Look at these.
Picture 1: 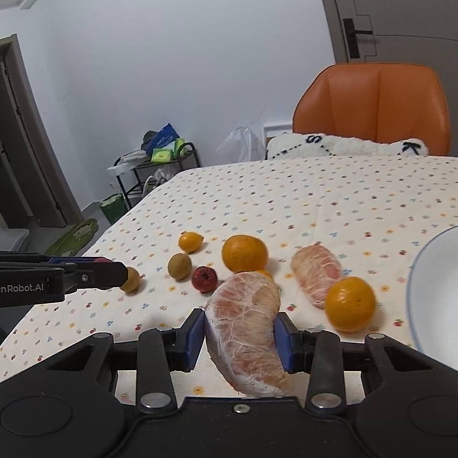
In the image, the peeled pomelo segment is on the right.
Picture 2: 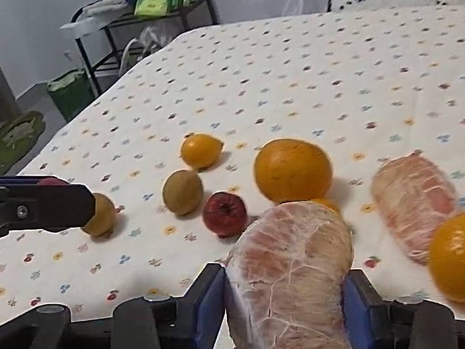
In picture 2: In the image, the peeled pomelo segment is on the right.
